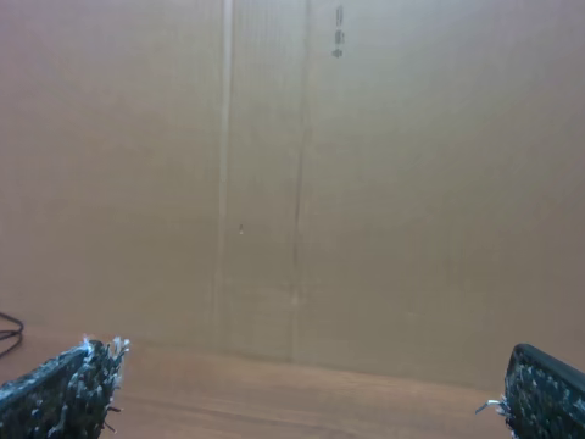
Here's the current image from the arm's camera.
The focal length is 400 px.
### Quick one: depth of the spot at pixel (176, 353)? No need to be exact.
722 mm

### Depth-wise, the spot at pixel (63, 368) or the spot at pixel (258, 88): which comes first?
The spot at pixel (63, 368)

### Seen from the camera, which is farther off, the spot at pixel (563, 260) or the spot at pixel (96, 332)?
The spot at pixel (96, 332)

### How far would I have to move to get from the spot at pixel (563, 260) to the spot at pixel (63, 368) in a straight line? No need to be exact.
657 mm

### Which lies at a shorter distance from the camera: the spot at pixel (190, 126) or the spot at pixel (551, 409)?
The spot at pixel (551, 409)

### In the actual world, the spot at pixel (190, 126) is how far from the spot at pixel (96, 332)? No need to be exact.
444 mm

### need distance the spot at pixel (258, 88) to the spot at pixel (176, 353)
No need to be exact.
486 mm

